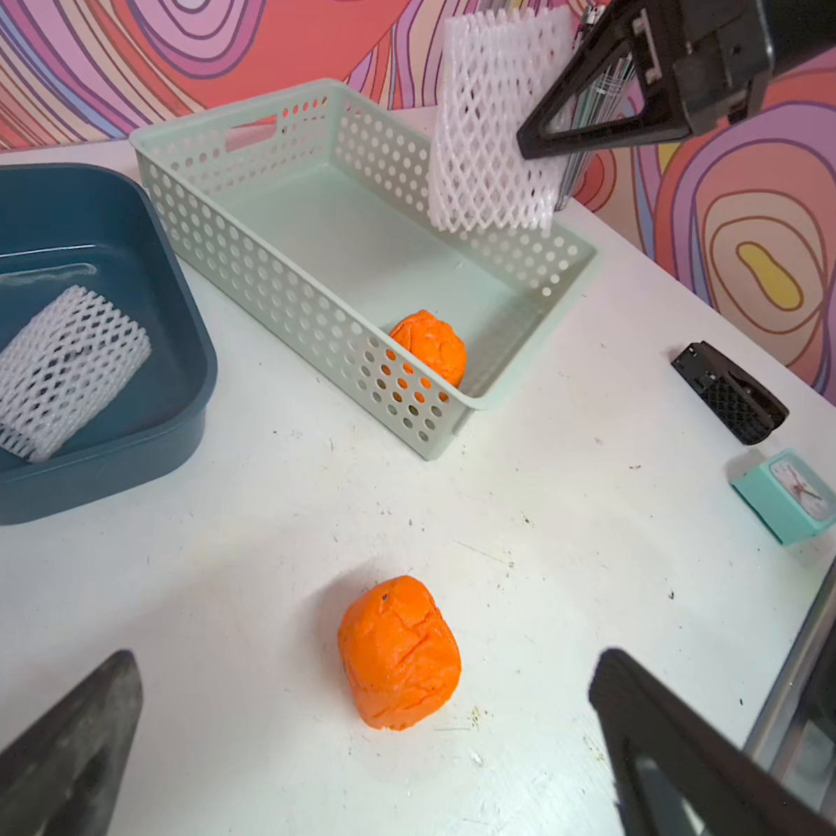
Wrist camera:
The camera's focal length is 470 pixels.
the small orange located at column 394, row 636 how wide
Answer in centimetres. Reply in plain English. Best guess: 5.5 centimetres.
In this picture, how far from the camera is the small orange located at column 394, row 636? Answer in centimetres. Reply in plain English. 22.9 centimetres or so.
